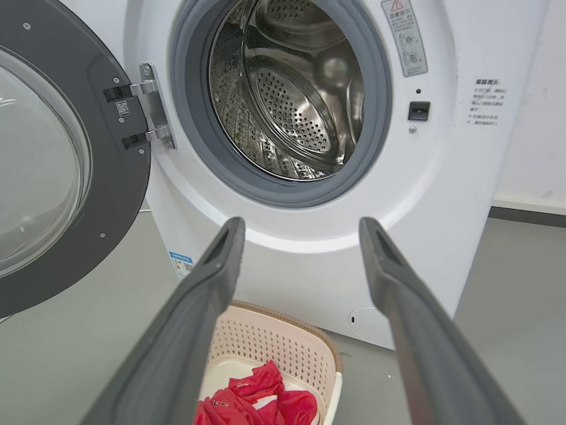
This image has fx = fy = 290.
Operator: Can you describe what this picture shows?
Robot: Two gripper fingers reach toward a white front-loading washing machine with its door open, with a basket of red fabric on the floor in front of it.
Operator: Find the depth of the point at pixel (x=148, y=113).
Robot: about 48.9 cm
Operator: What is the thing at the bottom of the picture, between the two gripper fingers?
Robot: A basket holding red fabric
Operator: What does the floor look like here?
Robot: Plain, smooth grey floor
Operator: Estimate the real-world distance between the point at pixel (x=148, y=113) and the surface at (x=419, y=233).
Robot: about 46.5 cm
